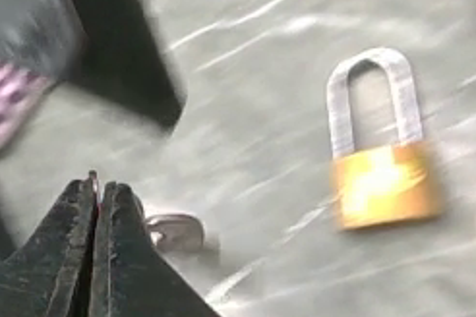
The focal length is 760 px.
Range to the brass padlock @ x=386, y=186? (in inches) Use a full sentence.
The estimated depth of the brass padlock @ x=386, y=186 from the camera is 17.2 in.
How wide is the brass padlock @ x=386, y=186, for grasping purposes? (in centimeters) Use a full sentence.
The width across the brass padlock @ x=386, y=186 works out to 5.5 cm.
